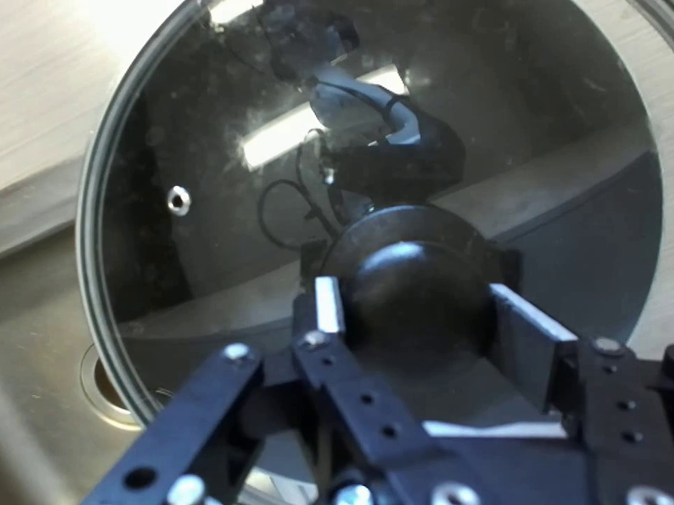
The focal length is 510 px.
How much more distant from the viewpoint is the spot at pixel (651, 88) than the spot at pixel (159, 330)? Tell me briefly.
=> 8.6 cm more distance.
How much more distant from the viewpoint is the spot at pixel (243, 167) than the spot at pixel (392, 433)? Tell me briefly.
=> 11.1 cm more distance.
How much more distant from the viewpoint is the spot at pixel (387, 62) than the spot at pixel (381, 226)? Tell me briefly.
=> 2.6 cm more distance.
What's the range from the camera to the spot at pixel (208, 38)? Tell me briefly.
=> Approximately 18.8 cm.
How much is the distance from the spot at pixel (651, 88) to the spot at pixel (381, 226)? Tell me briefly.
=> About 22.9 cm.
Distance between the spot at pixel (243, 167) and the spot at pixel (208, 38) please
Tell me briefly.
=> Around 4.8 cm, point to point.
